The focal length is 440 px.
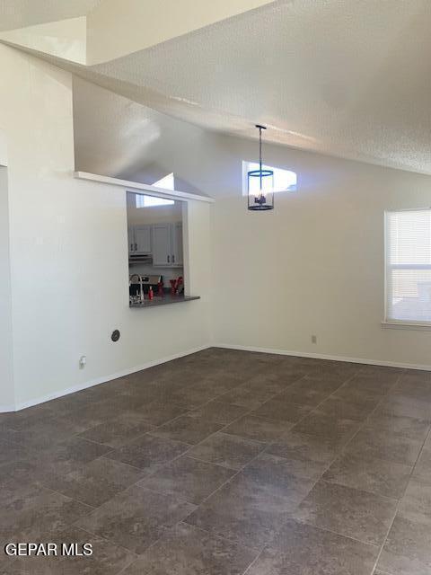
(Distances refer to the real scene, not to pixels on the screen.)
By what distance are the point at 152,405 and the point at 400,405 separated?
234 cm

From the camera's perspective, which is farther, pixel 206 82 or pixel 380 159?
pixel 380 159

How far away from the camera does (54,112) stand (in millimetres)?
4320

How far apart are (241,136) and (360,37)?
4033mm

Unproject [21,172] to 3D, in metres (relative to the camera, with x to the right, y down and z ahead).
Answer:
(-1.78, -1.05, 4.04)

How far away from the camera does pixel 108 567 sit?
196cm

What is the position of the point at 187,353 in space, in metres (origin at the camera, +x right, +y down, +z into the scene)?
(-0.41, 0.96, 6.41)

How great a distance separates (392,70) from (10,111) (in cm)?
323

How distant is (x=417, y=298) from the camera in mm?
5391

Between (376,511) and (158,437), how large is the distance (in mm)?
1697

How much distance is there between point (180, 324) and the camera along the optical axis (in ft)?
20.7

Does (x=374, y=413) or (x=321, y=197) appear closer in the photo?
(x=374, y=413)

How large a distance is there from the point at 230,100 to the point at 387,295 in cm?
331

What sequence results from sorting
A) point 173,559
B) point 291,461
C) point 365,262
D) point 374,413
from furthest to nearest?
1. point 365,262
2. point 374,413
3. point 291,461
4. point 173,559

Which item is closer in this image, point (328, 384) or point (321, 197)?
point (328, 384)

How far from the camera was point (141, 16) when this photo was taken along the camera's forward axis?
9.62 ft

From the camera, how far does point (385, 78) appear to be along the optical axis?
239 cm

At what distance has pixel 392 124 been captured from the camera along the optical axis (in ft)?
10.2

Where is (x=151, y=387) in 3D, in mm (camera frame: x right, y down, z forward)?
(-702, 1094, 4797)

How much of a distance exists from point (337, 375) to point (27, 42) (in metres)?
4.59

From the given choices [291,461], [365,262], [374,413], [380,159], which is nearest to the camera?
[291,461]

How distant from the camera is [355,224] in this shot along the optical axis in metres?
5.68

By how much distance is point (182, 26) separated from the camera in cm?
262
